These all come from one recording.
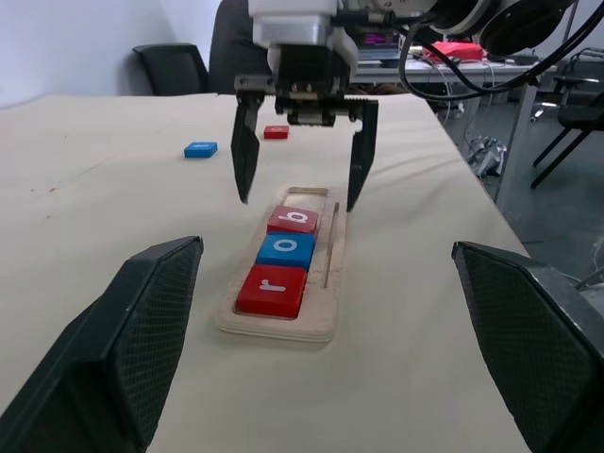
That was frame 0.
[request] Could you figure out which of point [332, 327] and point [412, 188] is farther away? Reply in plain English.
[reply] Of point [332, 327] and point [412, 188], the one sitting further away is point [412, 188].
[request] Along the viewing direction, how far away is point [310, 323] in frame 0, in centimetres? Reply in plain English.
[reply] The distance between the lens and point [310, 323] in frame 0 is 17.1 centimetres.
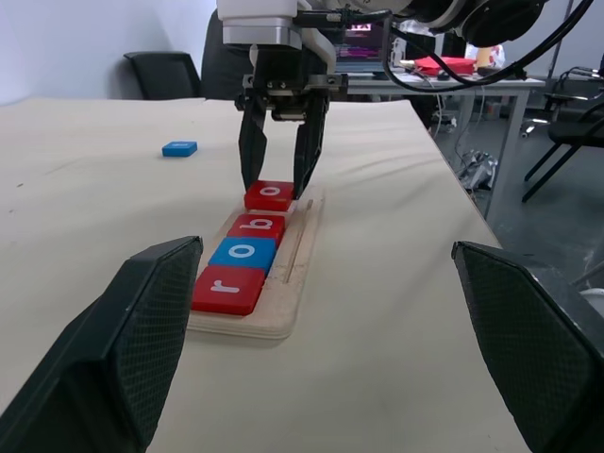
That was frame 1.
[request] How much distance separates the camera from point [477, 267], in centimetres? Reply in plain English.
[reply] The z-distance from the camera to point [477, 267] is 9.0 centimetres.
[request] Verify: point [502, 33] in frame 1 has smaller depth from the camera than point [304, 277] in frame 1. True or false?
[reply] false
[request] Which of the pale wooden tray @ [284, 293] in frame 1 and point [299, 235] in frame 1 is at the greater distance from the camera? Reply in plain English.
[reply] Comparing how far the pale wooden tray @ [284, 293] in frame 1 and point [299, 235] in frame 1 are from the camera, the farther is point [299, 235] in frame 1.
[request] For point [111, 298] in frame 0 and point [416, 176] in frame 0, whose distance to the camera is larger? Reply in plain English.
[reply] Of point [111, 298] in frame 0 and point [416, 176] in frame 0, the one sitting further away is point [416, 176] in frame 0.
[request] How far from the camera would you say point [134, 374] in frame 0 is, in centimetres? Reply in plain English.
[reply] Looking through the camera, point [134, 374] in frame 0 is about 6.2 centimetres away.
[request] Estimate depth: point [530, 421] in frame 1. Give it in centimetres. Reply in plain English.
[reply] Along the camera's viewing axis, point [530, 421] in frame 1 is 6.9 centimetres out.
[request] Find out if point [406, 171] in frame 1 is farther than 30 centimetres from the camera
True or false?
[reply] true
